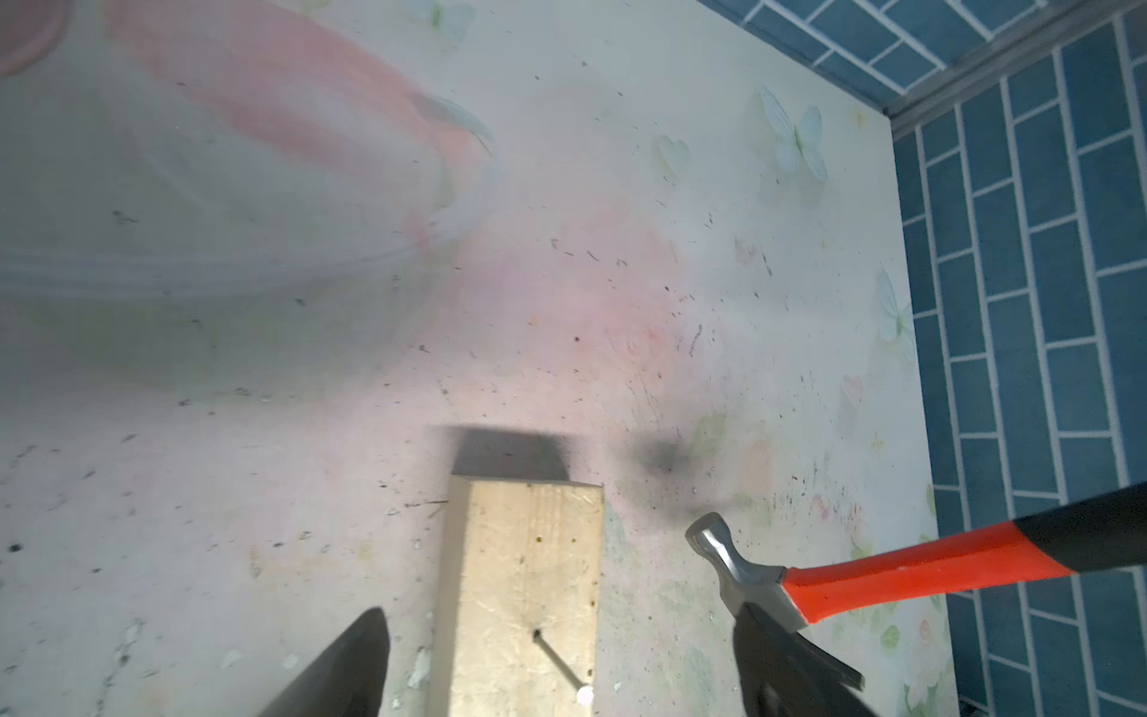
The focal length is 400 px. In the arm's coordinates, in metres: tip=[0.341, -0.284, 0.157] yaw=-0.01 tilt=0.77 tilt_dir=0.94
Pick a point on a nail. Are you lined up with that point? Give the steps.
Nail: pixel (583, 688)
Where the gripper would land if lowered vertically: (432, 517)
Offset right in the image ≈ 0.071 m
Offset up in the image ≈ -0.080 m
Image right, in the arm's axes = (cos(yaw), sin(yaw)) = (cos(-0.01), sin(-0.01)) = (1.000, -0.010)
Image up, in the arm's axes = (-sin(yaw), cos(yaw)) = (0.010, 1.000)
Move = offset right * image right + offset up * image up = 0.071 * (1.000, -0.010) + (-0.080) * (0.010, 1.000) = (0.070, -0.081) m
New position = tip + move = (0.341, -0.284) + (0.070, -0.081) = (0.411, -0.365) m
Distance to move = sqrt(0.070^2 + (-0.081)^2) = 0.107 m
Lined up (within 0.02 m)? 0.107 >= 0.02, so no
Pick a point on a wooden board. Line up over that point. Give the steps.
Wooden board: pixel (520, 578)
Where the gripper would land if lowered vertically: (432, 517)
Offset right in the image ≈ 0.035 m
Offset up in the image ≈ -0.025 m
Image right, in the arm's axes = (cos(yaw), sin(yaw)) = (cos(-0.01), sin(-0.01)) = (1.000, -0.010)
Image up, in the arm's axes = (-sin(yaw), cos(yaw)) = (0.010, 1.000)
Move = offset right * image right + offset up * image up = 0.035 * (1.000, -0.010) + (-0.025) * (0.010, 1.000) = (0.035, -0.025) m
New position = tip + move = (0.341, -0.284) + (0.035, -0.025) = (0.376, -0.309) m
Distance to move = sqrt(0.035^2 + (-0.025)^2) = 0.043 m
Lined up to begin with (within 0.02 m)? 0.043 >= 0.02, so no
